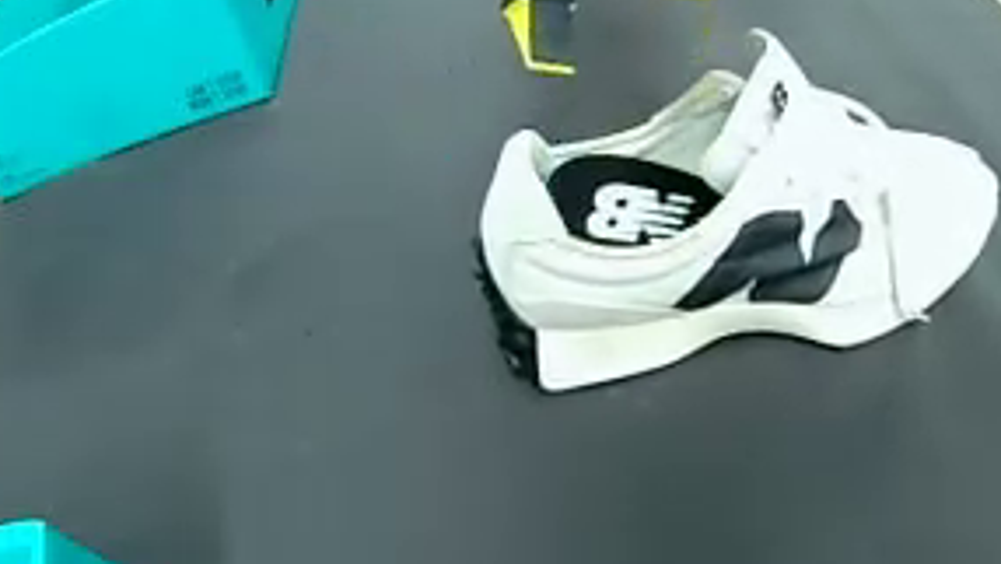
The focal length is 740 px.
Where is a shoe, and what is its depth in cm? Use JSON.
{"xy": [764, 208], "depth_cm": 32.0}
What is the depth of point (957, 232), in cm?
35.8
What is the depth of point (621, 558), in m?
0.323
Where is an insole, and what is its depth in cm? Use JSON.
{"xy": [614, 204], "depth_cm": 33.2}
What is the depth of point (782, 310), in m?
0.357
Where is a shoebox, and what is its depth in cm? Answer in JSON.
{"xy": [103, 50], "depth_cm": 42.1}
